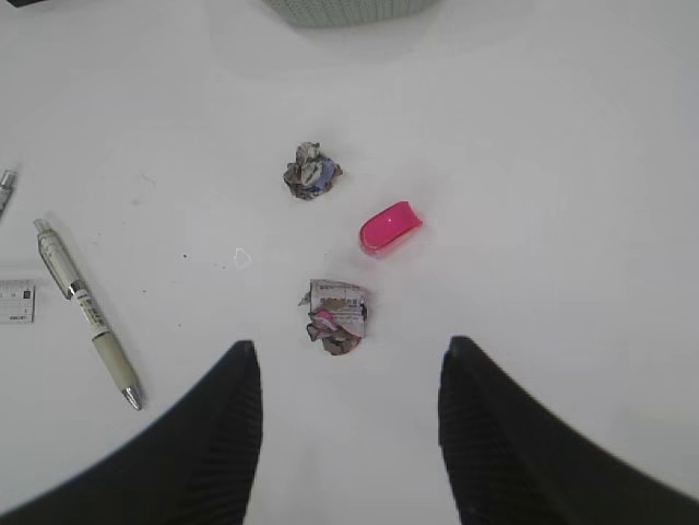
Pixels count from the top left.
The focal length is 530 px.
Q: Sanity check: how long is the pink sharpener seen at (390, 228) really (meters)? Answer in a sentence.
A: The estimate for the length of the pink sharpener seen at (390, 228) is 0.039 meters.
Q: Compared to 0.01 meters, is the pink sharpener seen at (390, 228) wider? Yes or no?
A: Yes
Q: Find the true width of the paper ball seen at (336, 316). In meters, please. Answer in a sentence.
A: The estimated width of the paper ball seen at (336, 316) is 0.036 meters.
